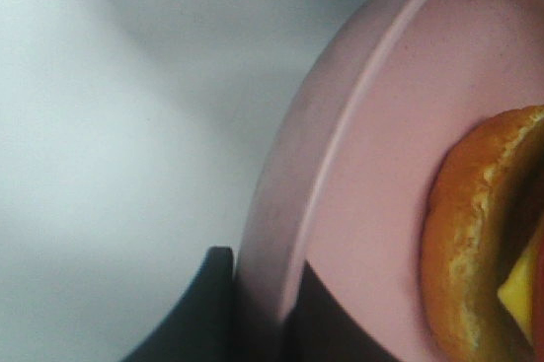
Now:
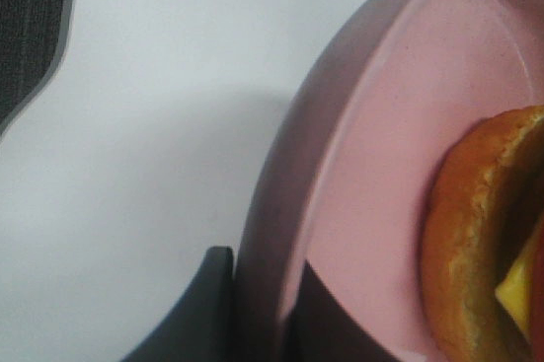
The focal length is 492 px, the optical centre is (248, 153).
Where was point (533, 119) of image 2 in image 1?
moved
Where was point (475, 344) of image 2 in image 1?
moved
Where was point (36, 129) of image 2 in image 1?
out of view
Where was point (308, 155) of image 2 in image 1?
moved
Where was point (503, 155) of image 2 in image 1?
moved
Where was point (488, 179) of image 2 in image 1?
moved
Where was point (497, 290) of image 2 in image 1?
moved
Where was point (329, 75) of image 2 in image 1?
moved
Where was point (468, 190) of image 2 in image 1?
moved
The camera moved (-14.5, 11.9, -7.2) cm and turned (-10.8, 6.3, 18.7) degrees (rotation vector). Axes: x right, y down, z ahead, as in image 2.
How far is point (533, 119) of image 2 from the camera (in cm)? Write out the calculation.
Match in image 1: it moved, so can't triangulate
Depth by eye ≈ 14.4 cm
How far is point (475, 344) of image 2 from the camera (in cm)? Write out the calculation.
Match in image 1: it moved, so can't triangulate
Depth by eye ≈ 14.0 cm
